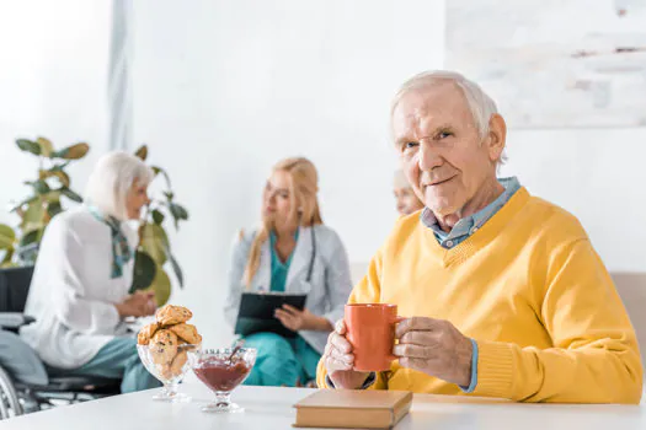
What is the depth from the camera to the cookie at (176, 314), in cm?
138.2
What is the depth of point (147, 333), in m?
1.385
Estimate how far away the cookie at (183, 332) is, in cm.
137.9
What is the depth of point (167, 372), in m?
1.371
